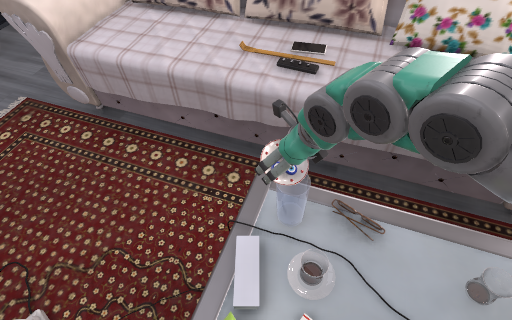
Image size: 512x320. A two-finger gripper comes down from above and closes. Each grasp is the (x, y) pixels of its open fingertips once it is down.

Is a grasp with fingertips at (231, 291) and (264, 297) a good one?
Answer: No

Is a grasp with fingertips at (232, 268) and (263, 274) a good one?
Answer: Yes

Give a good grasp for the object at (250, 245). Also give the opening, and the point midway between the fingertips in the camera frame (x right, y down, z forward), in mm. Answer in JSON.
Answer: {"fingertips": [[231, 272], [263, 272]], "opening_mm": 72, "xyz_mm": [-18, 250, 658]}

